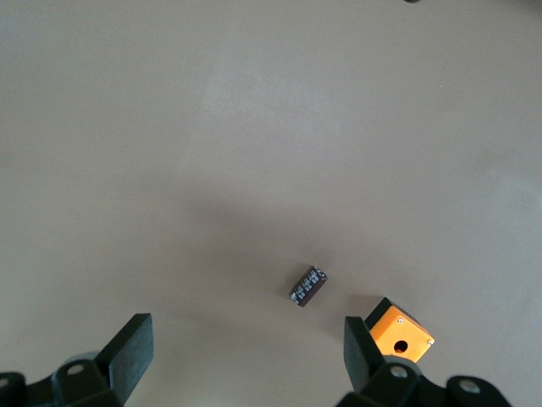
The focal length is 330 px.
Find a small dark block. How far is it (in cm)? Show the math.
Location: (313, 279)
Endpoints: (293, 302), (321, 270)
Size in pixels = √((321 - 293)² + (302 - 270)²) = 43 px
Actual size ≈ 6.5 cm
Distance from the camera = focal length × actual size / size in pixels = 330 × 6.5 / 43 = 49.9 cm
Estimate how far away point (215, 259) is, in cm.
53.0
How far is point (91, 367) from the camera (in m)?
0.109
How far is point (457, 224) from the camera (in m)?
0.521
